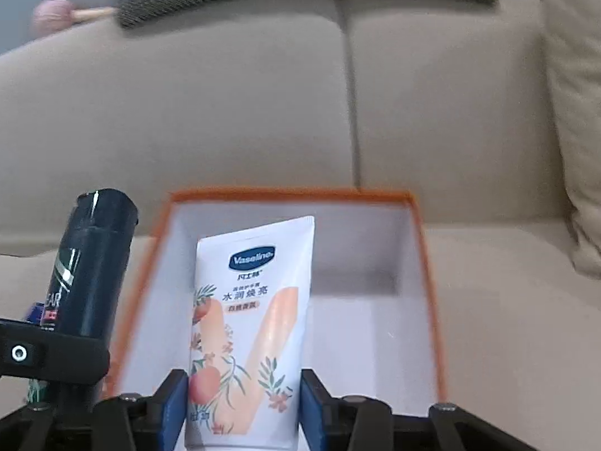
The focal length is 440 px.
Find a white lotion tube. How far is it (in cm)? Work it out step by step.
Location: (251, 334)
Opposite edges: (190, 345), (302, 352)
Apparent span = √((302 − 190)² + (352 − 345)²) = 112 px
Actual span ≈ 3.7 cm
Distance from the camera = focal length × actual span / apparent span = 440 × 3.7 / 112 = 14.5 cm
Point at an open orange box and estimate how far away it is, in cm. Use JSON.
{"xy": [429, 295], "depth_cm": 29.1}
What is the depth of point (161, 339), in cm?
35.9
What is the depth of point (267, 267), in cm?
15.1
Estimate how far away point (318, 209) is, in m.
0.381
